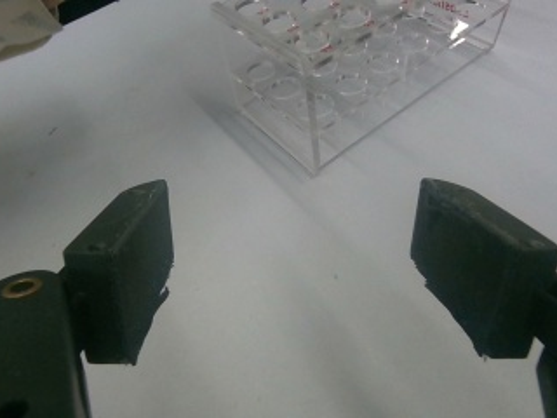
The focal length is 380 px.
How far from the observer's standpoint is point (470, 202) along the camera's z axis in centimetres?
8.9

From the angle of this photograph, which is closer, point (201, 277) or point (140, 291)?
point (140, 291)

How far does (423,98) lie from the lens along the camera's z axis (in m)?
0.236

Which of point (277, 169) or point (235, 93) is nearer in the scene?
point (277, 169)

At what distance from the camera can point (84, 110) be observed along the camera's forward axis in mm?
280

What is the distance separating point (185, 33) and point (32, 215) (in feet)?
0.639

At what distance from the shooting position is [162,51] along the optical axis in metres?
0.310

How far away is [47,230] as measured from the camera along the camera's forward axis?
21.9cm

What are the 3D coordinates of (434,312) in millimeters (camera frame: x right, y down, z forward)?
(67, 45, 164)

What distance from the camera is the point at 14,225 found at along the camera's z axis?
0.738ft

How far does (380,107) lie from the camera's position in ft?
0.764

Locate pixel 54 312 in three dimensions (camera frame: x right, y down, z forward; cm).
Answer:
(-3.7, 1.7, 6.1)

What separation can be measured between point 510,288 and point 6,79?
39.6cm

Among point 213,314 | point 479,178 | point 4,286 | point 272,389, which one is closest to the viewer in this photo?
point 4,286

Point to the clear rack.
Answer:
[350, 79]

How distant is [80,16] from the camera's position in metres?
0.375

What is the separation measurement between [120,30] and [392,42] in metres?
0.249

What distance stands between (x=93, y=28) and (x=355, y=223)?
1.046 ft
